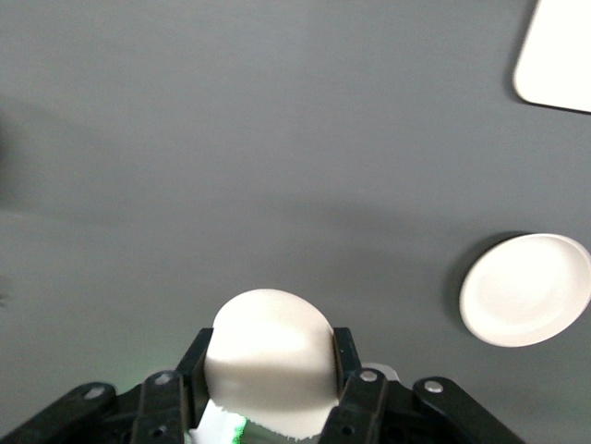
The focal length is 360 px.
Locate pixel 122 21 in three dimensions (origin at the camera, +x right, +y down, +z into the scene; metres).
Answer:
(-0.216, -0.251, 0.436)

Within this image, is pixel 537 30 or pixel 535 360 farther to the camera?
pixel 535 360

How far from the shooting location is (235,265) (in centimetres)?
55.3

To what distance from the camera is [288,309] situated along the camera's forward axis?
0.144 m

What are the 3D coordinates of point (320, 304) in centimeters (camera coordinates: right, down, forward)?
(3.6, 12.7, 57.7)

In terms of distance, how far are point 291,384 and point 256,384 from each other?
13 millimetres

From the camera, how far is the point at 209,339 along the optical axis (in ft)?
0.482

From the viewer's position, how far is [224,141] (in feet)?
1.597

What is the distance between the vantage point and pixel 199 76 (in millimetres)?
458

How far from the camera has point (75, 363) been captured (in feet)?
2.036

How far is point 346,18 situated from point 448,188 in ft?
0.866

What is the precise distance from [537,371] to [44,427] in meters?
0.752

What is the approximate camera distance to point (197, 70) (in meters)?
0.455

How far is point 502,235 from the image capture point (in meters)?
0.536

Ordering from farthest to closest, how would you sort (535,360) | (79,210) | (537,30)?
(535,360), (79,210), (537,30)

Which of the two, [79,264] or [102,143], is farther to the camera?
[79,264]

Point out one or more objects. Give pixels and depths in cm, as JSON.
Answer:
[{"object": "bun", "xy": [270, 356], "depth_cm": 13.3}]

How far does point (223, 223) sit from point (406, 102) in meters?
0.305
